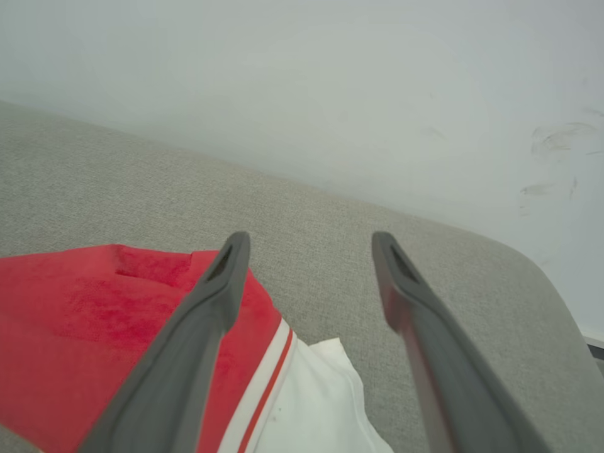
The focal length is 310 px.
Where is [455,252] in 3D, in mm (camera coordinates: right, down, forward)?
(193, 33, 380)

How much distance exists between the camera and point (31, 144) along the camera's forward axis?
0.379 meters

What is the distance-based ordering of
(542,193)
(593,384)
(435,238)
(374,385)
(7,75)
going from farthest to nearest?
(7,75), (542,193), (435,238), (593,384), (374,385)

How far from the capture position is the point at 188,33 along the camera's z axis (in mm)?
509

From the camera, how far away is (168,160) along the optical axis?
41.4 cm

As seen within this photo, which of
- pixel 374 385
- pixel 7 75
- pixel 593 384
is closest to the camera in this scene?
pixel 374 385

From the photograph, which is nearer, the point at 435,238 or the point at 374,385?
the point at 374,385

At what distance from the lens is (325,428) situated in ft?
0.589

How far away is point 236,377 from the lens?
0.183m

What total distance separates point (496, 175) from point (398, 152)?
0.174 metres

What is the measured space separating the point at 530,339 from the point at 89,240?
1.432ft

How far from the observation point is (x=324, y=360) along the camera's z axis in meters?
0.222

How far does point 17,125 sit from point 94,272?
14.10 inches

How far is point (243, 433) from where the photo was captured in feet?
0.552

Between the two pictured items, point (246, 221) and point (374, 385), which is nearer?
point (374, 385)

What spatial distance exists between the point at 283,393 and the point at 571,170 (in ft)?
1.918

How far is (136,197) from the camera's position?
0.334 metres

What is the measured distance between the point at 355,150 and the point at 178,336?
1.755 feet

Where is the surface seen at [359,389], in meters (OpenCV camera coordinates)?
(0.042, 0.119, 0.223)

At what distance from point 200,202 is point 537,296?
16.27 inches

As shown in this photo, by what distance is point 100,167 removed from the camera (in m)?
0.365

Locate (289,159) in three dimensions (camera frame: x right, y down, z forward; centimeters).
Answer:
(-2.5, -13.4, 60.7)

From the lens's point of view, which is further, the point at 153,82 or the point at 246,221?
the point at 153,82
